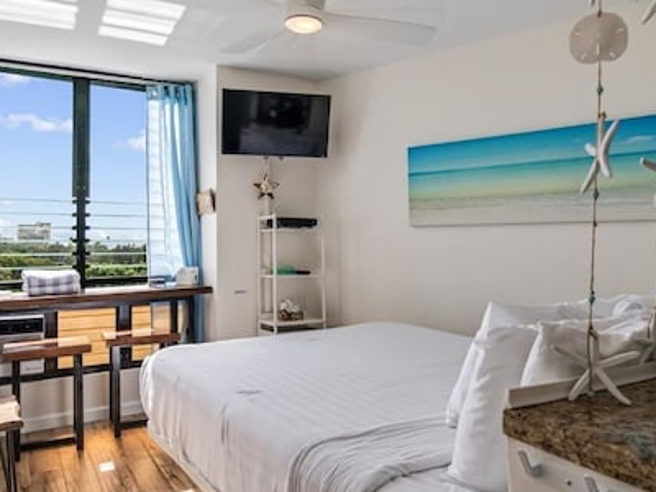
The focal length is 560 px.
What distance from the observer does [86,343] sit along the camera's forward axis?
3.62 metres

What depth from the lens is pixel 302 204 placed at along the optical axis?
474 centimetres

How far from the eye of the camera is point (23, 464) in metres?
3.27

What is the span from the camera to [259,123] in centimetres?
416

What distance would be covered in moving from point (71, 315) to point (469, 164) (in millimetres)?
3003

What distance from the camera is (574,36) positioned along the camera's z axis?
0.93m

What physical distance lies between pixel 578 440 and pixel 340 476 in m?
0.87

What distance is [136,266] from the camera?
4.45 metres

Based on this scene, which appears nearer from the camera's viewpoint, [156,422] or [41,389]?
[156,422]

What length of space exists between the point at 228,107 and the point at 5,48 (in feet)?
4.85

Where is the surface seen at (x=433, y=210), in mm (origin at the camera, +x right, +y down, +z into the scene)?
(723, -236, 3871)

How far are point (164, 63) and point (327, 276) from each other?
6.67 ft

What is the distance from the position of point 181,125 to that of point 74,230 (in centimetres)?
116

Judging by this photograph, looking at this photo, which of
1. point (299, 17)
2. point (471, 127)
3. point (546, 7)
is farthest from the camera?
point (471, 127)

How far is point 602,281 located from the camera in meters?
3.06

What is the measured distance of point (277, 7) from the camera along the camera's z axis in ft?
9.30

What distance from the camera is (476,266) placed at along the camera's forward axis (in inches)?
144

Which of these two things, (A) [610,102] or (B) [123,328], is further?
(B) [123,328]

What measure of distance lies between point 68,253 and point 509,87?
10.8ft

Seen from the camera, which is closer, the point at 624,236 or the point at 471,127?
the point at 624,236

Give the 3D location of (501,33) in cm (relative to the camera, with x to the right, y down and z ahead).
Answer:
(106, -129, 354)

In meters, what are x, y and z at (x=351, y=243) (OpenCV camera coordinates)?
(0.19, -0.01, 4.49)

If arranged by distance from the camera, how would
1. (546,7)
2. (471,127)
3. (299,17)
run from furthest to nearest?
(471,127) → (546,7) → (299,17)
